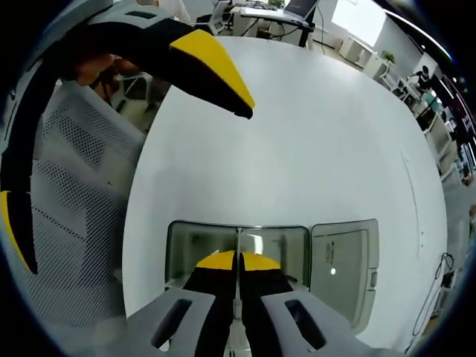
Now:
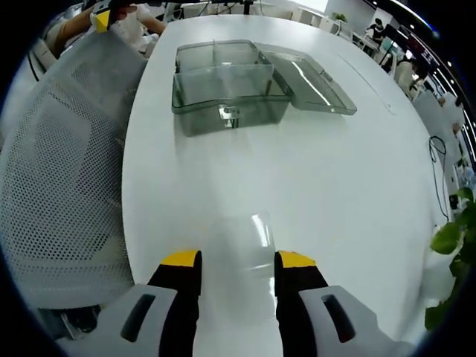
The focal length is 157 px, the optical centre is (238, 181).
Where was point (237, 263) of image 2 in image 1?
out of view
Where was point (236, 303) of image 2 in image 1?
out of view
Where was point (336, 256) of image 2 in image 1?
out of view
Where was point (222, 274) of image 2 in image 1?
out of view
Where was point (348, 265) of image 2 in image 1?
out of view
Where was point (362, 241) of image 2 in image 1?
out of view
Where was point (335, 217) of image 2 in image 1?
out of view
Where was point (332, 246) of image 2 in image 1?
out of view
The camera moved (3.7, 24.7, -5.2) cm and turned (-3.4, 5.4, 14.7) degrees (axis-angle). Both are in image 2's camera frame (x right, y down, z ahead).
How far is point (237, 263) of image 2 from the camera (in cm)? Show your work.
In image 1: out of view, so can't triangulate
Depth ≈ 12.3 cm
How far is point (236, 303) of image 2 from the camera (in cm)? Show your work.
In image 1: out of view, so can't triangulate
Depth ≈ 11.0 cm
